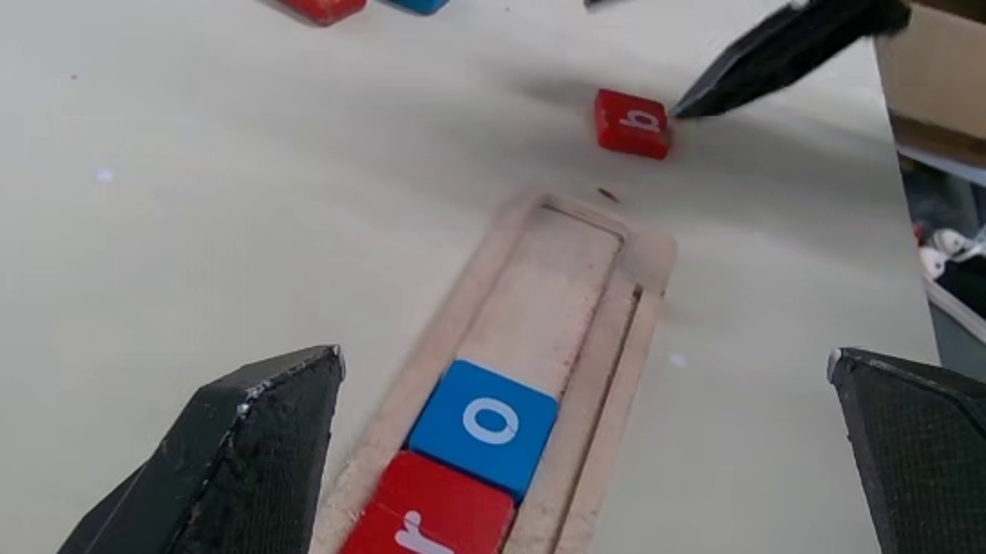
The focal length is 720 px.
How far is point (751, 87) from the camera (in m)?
0.249
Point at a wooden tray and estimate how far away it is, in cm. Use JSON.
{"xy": [552, 305], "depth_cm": 21.9}
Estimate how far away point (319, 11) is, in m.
0.299
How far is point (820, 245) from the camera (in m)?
0.282
